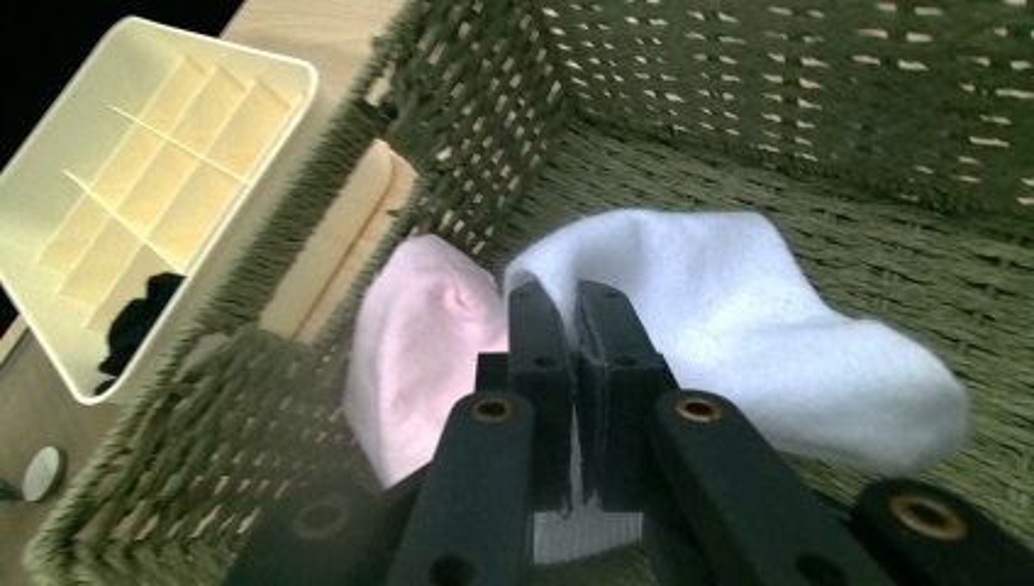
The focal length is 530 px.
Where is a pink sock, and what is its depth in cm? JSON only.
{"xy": [432, 311], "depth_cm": 19.6}
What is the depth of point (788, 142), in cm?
20.8
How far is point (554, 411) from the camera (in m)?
0.078
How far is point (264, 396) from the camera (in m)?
0.194
